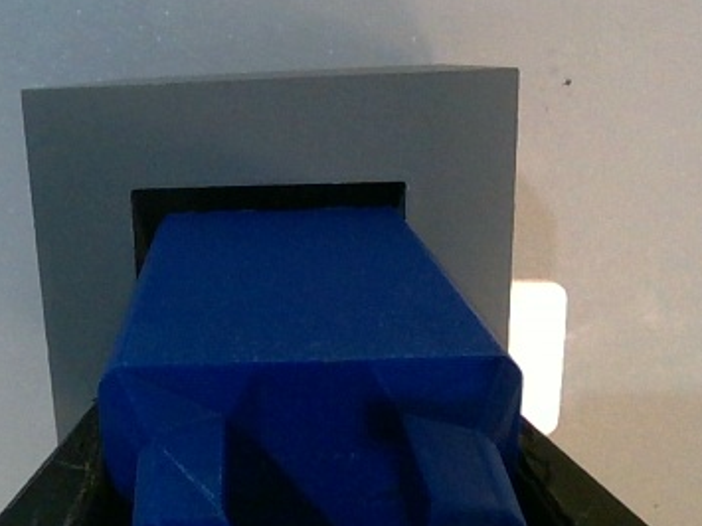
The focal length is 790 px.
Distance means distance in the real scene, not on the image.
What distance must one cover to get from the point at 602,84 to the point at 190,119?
129 millimetres

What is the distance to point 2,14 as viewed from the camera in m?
0.21

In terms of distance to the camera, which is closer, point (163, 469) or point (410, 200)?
point (163, 469)

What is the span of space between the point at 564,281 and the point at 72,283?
0.476 feet

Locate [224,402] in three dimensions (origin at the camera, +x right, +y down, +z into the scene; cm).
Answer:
(-1.3, 1.4, 8.1)

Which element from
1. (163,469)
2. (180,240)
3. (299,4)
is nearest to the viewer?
(163,469)

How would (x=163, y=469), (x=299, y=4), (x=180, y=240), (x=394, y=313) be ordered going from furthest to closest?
(x=299, y=4), (x=180, y=240), (x=394, y=313), (x=163, y=469)

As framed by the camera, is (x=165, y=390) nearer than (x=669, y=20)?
Yes

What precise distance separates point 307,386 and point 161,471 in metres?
0.02

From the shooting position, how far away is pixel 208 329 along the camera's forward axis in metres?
0.09

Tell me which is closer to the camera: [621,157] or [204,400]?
[204,400]

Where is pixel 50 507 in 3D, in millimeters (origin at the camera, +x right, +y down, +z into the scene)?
(-29, 23, 72)

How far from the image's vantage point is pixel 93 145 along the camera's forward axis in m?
0.14

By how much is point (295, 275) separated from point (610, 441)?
0.17 m

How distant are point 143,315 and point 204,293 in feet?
0.03

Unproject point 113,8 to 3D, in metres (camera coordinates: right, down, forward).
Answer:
(-0.065, -0.070, 0.208)

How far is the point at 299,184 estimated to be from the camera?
0.470 feet

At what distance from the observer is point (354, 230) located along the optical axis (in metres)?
0.13

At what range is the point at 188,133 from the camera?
0.455 feet

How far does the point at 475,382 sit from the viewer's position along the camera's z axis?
0.08 meters

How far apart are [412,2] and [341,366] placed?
0.15 meters

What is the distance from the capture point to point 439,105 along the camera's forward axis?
14.2 cm

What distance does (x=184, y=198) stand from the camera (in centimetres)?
14.3
